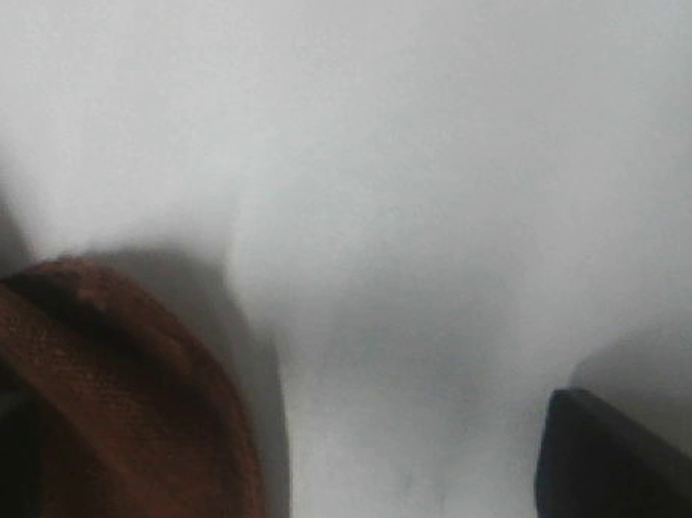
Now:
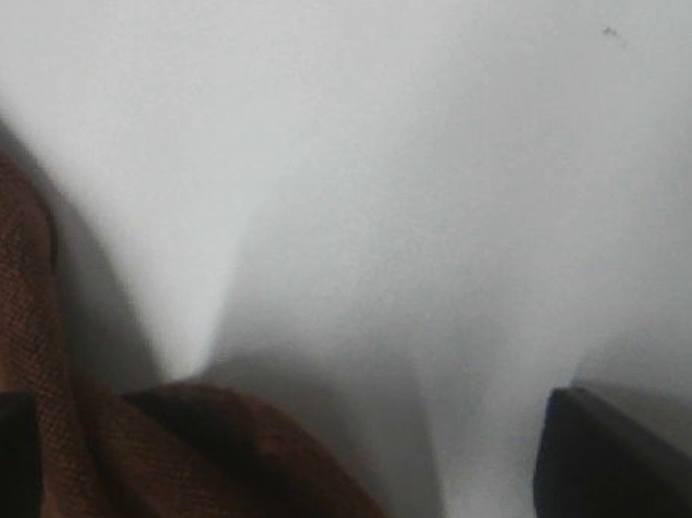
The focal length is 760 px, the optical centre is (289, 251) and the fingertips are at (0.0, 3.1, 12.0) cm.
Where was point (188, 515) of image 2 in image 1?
[60, 385]
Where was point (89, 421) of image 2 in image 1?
out of view
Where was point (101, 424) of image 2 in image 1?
out of view
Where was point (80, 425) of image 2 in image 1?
out of view
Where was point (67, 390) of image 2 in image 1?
out of view
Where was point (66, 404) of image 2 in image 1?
out of view
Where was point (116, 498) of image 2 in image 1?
out of view
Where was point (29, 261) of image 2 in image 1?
out of view
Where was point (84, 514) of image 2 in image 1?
out of view
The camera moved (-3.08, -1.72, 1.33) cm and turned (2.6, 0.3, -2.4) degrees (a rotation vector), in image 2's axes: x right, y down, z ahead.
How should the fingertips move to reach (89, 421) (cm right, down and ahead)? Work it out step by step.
Match in image 1: out of view, so can't triangulate
Depth ~ 13.4 cm
Right of the camera = (x - centre x) * depth / focal length = (89 - 289) * 13.4 / 760 = -3.5 cm
Down from the camera = (y - centre y) * depth / focal length = (421 - 251) * 13.4 / 760 = 3.0 cm
Offset = (right, down, depth) - fingertips = (-3.5, 3.0, 13.4) - (0.0, 3.1, 12.0) = (-3.5, -0.1, 1.4) cm
Between the fingers? maybe
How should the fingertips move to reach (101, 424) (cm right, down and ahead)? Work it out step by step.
Match in image 1: out of view, so can't triangulate
Depth ~ 13.3 cm
Right of the camera = (x - centre x) * depth / focal length = (101 - 289) * 13.3 / 760 = -3.3 cm
Down from the camera = (y - centre y) * depth / focal length = (424 - 251) * 13.3 / 760 = 3.0 cm
Offset = (right, down, depth) - fingertips = (-3.3, 3.0, 13.3) - (0.0, 3.1, 12.0) = (-3.3, -0.1, 1.3) cm
Between the fingers? maybe
